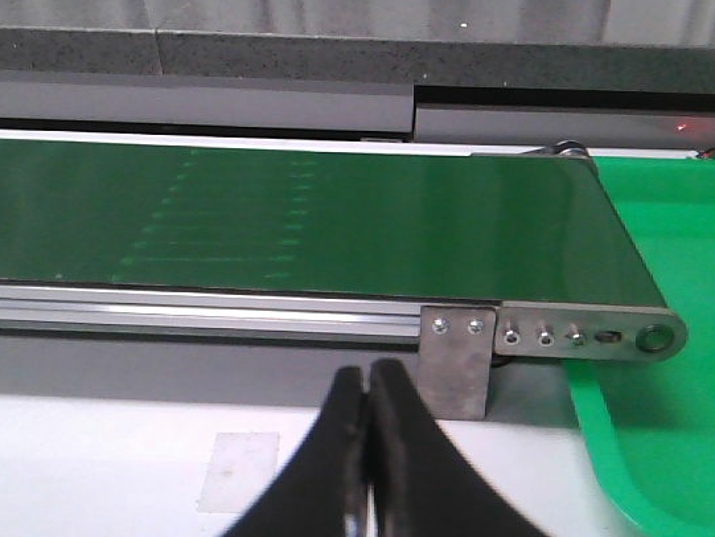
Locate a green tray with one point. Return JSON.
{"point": [698, 332]}
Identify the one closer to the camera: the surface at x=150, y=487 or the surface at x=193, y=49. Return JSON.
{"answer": "surface at x=150, y=487"}
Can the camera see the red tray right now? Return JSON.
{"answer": false}
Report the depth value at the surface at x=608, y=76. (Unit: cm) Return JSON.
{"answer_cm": 53.7}
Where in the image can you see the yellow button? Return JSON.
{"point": null}
